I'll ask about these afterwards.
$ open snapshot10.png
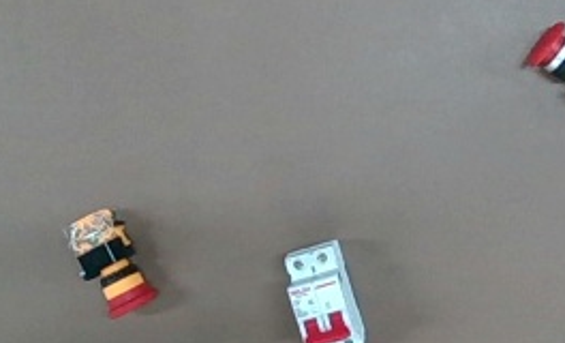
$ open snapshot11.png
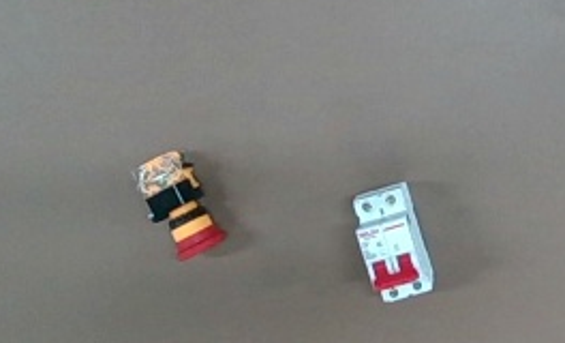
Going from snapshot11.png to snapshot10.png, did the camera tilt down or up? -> up
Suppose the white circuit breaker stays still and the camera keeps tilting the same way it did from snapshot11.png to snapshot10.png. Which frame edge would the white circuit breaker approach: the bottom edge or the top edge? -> the bottom edge
